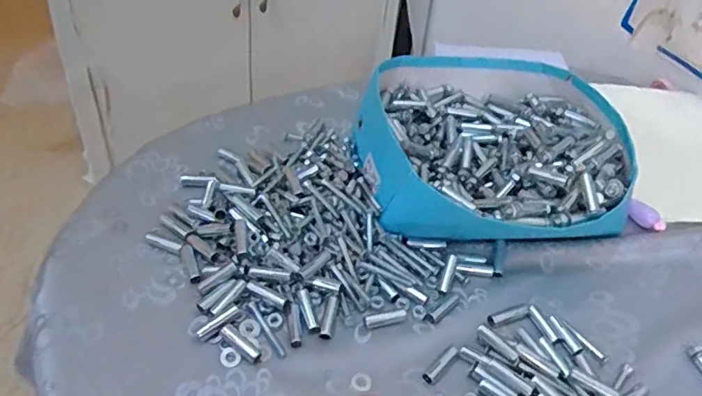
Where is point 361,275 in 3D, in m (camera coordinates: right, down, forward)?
(0.009, 0.072, 0.514)

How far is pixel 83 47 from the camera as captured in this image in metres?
1.272

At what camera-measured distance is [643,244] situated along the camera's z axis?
59.4 cm

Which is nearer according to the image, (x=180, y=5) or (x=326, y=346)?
(x=326, y=346)

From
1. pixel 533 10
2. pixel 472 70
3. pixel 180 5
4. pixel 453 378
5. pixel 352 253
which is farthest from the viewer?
pixel 180 5

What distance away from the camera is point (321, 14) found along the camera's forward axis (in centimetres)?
131.6

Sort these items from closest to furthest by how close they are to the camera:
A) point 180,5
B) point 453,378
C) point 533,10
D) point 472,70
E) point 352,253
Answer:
1. point 453,378
2. point 352,253
3. point 472,70
4. point 533,10
5. point 180,5

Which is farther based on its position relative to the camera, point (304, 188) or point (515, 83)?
point (515, 83)

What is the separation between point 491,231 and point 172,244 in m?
0.313

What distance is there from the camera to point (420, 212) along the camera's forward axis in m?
0.525

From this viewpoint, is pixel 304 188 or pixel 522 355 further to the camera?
pixel 304 188

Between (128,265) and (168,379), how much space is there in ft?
0.414

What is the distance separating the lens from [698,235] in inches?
24.09

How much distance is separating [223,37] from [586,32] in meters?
0.768

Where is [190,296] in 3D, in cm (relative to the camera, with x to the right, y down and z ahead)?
(-14.3, 8.8, 49.2)

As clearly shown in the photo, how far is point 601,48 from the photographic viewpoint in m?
0.936

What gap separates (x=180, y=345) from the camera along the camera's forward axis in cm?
46.2

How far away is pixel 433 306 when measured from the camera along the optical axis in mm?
508

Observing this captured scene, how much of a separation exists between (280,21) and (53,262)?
0.915m

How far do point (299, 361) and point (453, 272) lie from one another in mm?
173

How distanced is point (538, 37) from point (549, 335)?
0.722 meters

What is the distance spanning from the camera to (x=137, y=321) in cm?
48.2

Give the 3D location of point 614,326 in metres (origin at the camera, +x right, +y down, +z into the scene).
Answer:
(0.248, 0.121, 0.518)
